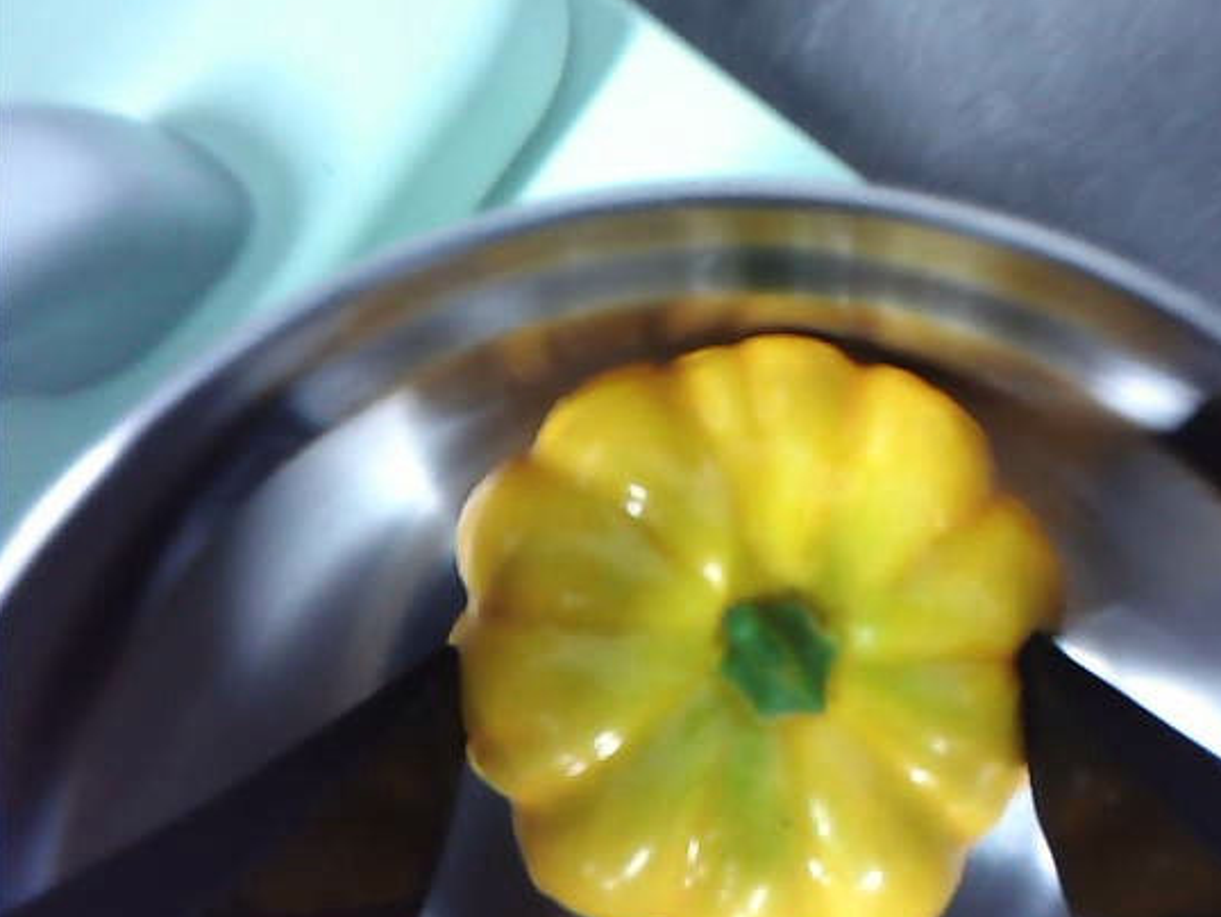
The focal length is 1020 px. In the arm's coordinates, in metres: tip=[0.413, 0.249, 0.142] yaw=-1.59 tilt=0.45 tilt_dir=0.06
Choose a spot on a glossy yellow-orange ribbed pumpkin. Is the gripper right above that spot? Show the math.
Glossy yellow-orange ribbed pumpkin: at (754, 797)
Going straight down, the gripper lands at: (748, 678)
Error right in the picture ≈ 0.001 m
Error up in the picture ≈ -0.012 m
Picture right, in the arm's axes = (cos(yaw), sin(yaw)) = (cos(-1.59), sin(-1.59)) = (-0.019, -1.000)
Picture up, in the arm's axes = (-sin(yaw), cos(yaw)) = (1.000, -0.019)
Move = error right × picture right + error up × picture up = 0.001 × (-0.019, -1.000) + (-0.012) × (1.000, -0.019) = (-0.012, -0.001) m
New position = tip + move = (0.413, 0.249) + (-0.012, -0.001) = (0.401, 0.248) m
Distance to move = √((-0.012)² + (-0.001)²) = 0.012 m
Lined up (within 0.02 m)? 0.012 < 0.02, so yes
